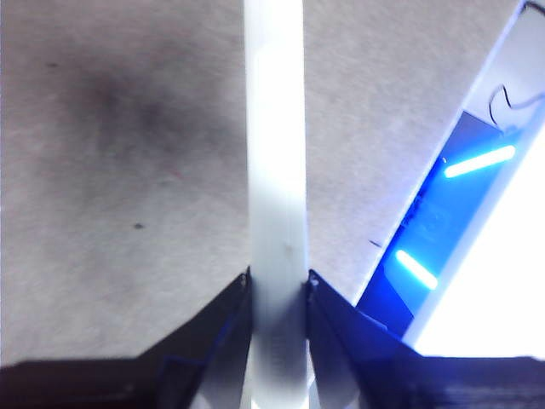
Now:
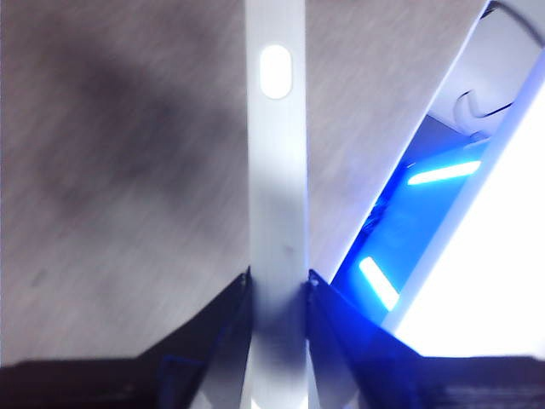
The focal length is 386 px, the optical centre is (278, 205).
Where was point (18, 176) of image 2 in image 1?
[119, 134]
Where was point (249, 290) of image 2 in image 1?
on the gripper
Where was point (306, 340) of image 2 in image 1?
moved
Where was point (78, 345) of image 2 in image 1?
[168, 283]
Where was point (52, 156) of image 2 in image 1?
[149, 116]
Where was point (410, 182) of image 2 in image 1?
[444, 174]
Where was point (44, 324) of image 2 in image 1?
[139, 264]
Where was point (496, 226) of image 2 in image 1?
out of view
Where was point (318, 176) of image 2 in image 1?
[381, 130]
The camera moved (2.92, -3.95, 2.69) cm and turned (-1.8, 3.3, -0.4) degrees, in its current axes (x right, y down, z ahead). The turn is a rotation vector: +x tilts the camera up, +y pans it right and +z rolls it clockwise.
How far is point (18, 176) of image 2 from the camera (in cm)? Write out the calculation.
In image 1: (119, 134)
Lens distortion: small
Without the rotation = (119, 134) rotated by (1.8, -3.3, 0.4) degrees = (92, 118)
Disparity in x = 92 - 18 = 74 px
Pixels from centre = 92 - 278 = -186 px
Depth = (focal length × move right - pixels from centre × move ahead) / disparity = (386 × 2.92 - (-186) × 2.69) / 74 = (1127.12 - (-500.34)) / 74 = 1627.46 / 74 = 22.0 cm
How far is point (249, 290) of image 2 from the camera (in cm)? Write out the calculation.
In image 1: it moves with the camera, so can't triangulate
Depth ≈ 11.9 cm
